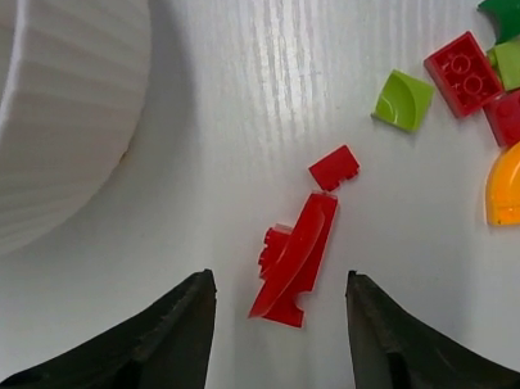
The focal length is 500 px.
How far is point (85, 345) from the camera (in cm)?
9.3
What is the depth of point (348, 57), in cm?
17.7
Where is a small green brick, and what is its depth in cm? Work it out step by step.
Location: (406, 96)
Endpoints: (394, 125), (413, 79)
Size in pixels = √((413 − 394)² + (125 − 79)²) = 50 px
Physical size ≈ 1.6 cm
Distance = focal length × physical size / size in pixels = 500 × 1.6 / 50 = 16.0 cm
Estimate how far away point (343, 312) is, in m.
0.19
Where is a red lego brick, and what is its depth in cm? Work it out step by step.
Location: (466, 80)
Endpoints: (446, 46), (482, 105)
Size in pixels = √((482 − 446)² + (105 − 46)²) = 69 px
Physical size ≈ 2.4 cm
Distance = focal length × physical size / size in pixels = 500 × 2.4 / 69 = 17.4 cm
